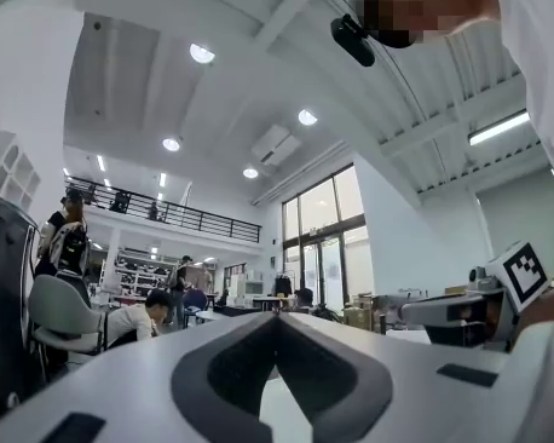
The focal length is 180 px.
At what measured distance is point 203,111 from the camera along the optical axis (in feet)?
14.27

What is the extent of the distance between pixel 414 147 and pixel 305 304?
2.34m

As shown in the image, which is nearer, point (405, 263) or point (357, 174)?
point (405, 263)

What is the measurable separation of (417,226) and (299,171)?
3.68m

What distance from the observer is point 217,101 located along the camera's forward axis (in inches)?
161.49

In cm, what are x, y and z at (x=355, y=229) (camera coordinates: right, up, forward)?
(202.0, -19.9, 450.8)

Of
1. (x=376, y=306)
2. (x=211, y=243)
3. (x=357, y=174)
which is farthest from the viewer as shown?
(x=211, y=243)

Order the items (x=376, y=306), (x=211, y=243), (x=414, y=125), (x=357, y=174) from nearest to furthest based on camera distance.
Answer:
1. (x=414, y=125)
2. (x=376, y=306)
3. (x=357, y=174)
4. (x=211, y=243)

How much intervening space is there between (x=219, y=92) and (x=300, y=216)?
14.273 ft

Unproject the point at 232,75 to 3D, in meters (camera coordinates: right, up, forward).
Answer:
(-1.012, 3.397, 3.529)

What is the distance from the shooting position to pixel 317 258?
16.637ft

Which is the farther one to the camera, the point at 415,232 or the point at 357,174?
the point at 357,174

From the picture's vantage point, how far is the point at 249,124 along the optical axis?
4.77 m

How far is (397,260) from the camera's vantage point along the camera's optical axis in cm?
319.4

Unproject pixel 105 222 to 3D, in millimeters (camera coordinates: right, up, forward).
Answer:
(-4591, 7, 3816)

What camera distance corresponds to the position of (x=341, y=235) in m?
4.73

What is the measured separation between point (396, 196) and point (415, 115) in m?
2.25

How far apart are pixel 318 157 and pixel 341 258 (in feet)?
9.54

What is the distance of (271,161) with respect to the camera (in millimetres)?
5771

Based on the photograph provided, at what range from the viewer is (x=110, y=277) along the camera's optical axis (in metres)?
3.55

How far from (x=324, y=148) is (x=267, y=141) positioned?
1661mm

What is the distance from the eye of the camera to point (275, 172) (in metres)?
6.52
